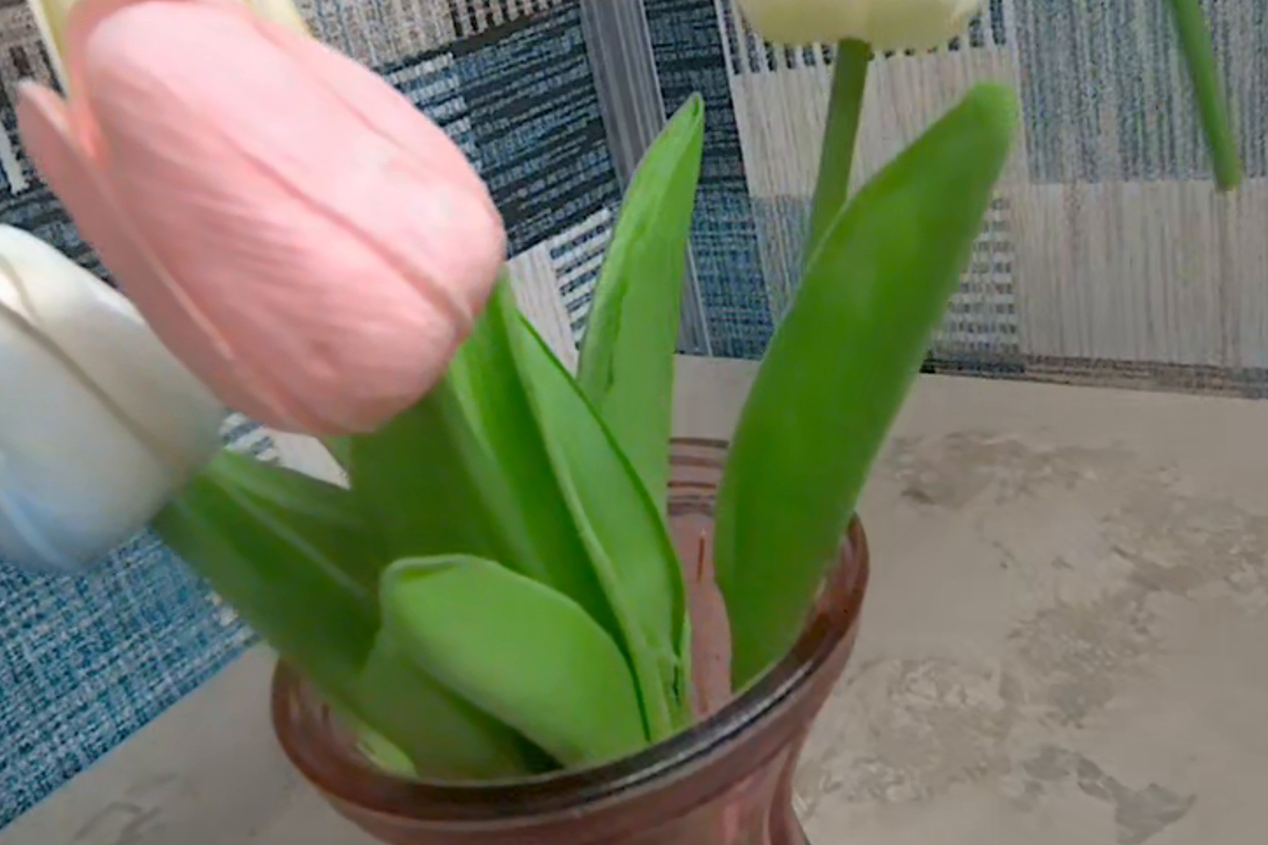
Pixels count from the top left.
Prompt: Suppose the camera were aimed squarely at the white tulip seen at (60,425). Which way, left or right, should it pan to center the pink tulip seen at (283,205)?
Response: right

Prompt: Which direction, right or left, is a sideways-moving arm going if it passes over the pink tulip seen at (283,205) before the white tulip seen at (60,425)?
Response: left

